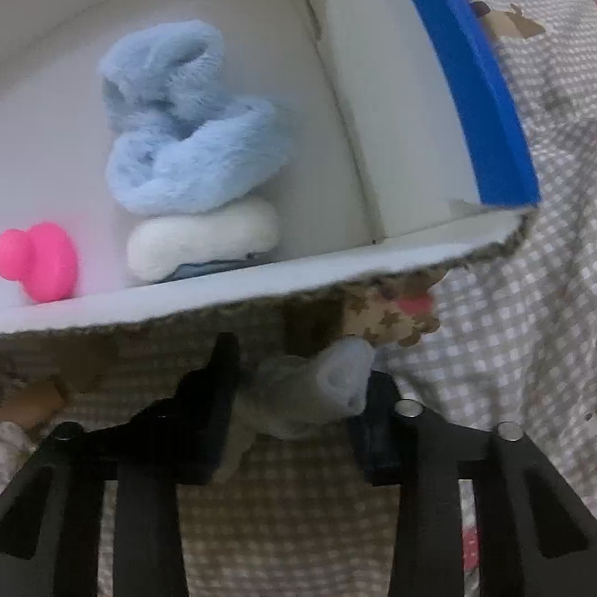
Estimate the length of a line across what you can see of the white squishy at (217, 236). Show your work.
Physical span ≈ 6.2 cm
Opposite edges: (127, 257), (279, 223)
Span in the image = sqrt((279 - 127)^2 + (257 - 223)^2) = 156 px
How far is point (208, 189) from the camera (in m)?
0.116
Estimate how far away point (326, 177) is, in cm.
15.0
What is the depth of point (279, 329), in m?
0.137
